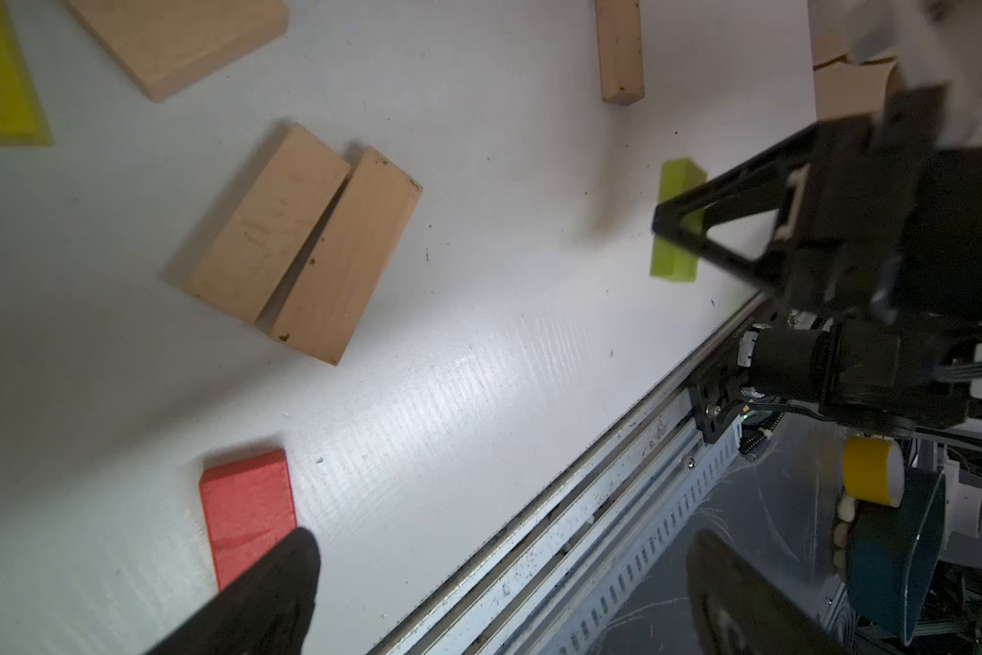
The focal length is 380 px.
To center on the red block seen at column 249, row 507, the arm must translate left.
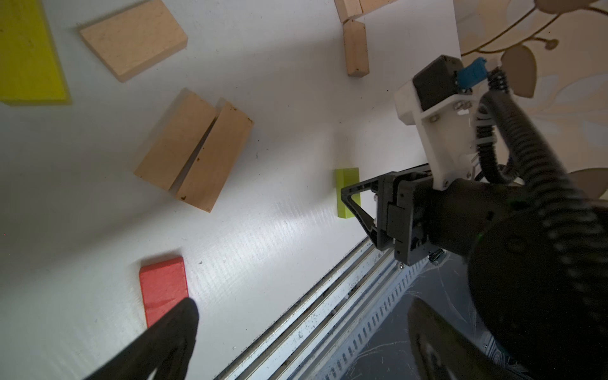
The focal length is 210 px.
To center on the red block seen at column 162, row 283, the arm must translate left.
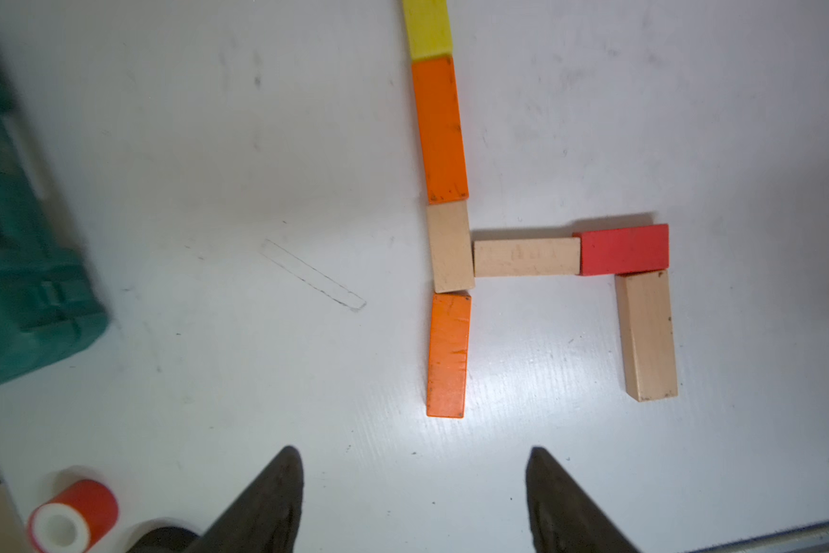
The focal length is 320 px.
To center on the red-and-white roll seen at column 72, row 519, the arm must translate left.
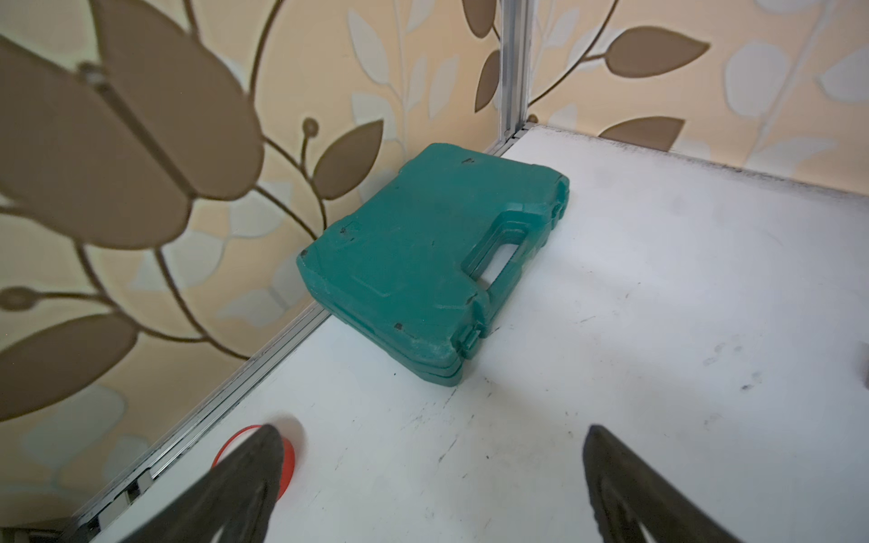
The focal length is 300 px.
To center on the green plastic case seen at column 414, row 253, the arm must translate left.
